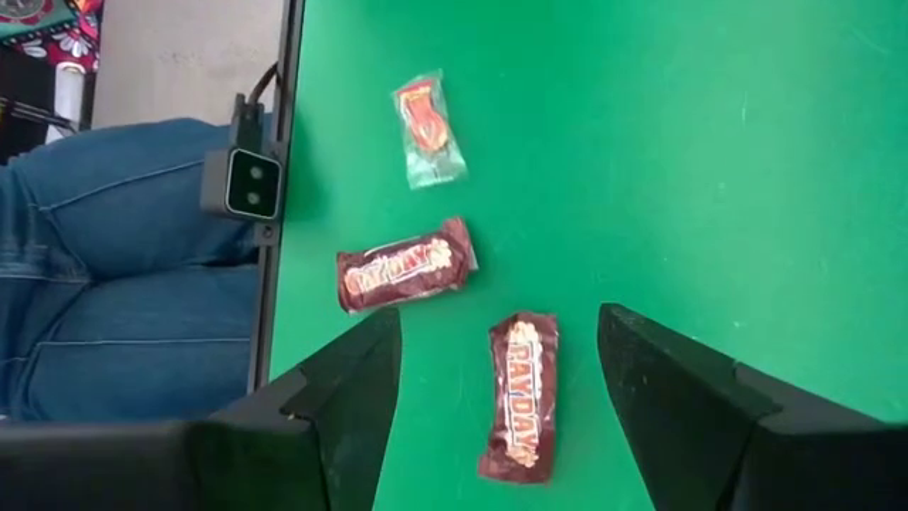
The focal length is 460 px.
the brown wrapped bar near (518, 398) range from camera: 24.6 centimetres
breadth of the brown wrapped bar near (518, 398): 3.3 centimetres
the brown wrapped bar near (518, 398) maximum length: 9.5 centimetres
